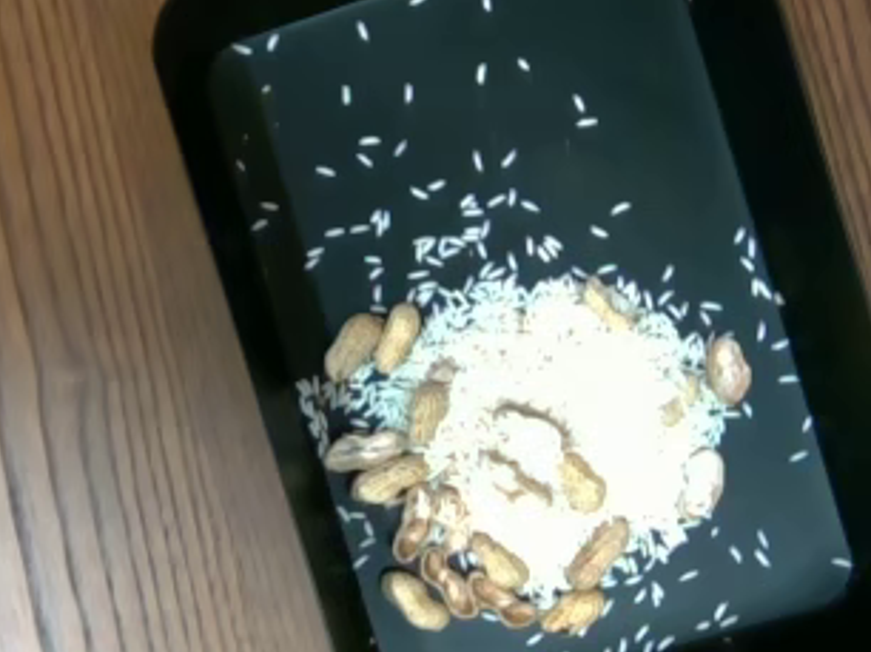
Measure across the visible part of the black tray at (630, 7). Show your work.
Physical size ≈ 19.2 cm
Edge pixels: (260, 401), (841, 229)
Size in the image = √((841 − 260)² + (401 − 229)²) = 606 px
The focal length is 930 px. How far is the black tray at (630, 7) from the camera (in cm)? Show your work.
Distance from the camera = focal length × physical size ÷ size in the image = 930 × 19.2 ÷ 606 = 29.5 cm
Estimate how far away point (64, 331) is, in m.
0.335
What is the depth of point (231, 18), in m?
0.314
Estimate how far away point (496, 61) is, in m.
0.320
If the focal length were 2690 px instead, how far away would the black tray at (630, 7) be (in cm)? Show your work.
Distance from the camera = focal length × physical size ÷ size in the image = 2690 × 19.2 ÷ 606 = 85.2 cm
